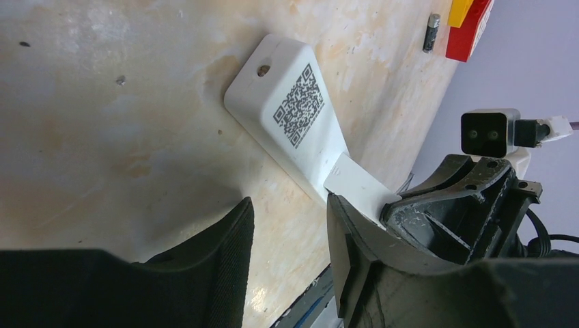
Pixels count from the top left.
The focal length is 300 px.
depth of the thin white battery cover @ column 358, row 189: 0.184 m
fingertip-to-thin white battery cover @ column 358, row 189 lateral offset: right by 0.040 m
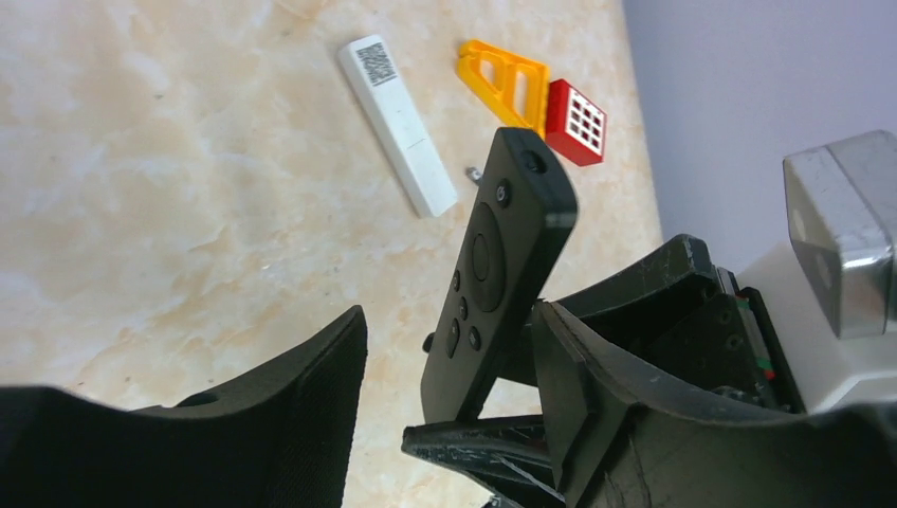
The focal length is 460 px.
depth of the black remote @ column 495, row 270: 0.126 m
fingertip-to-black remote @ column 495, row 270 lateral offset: right by 0.011 m
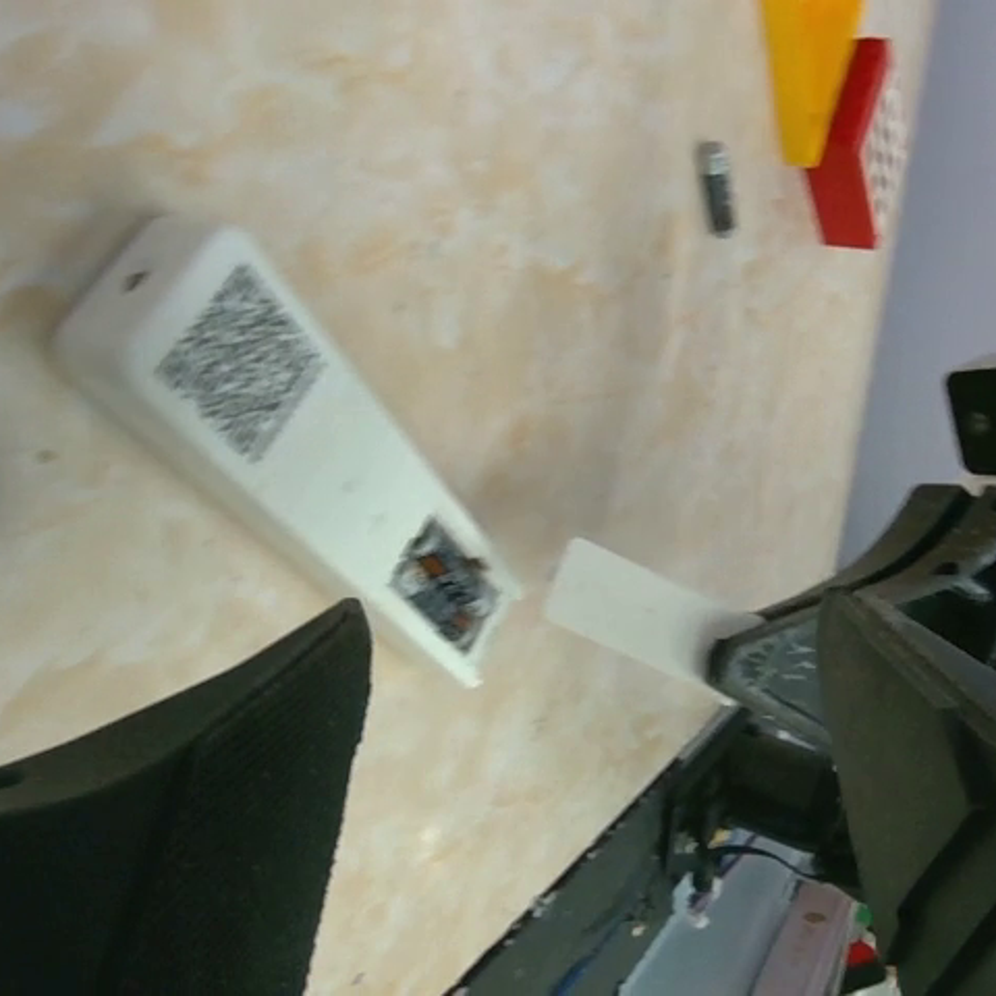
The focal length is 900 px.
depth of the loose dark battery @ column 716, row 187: 0.369 m
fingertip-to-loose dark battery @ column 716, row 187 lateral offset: right by 0.045 m
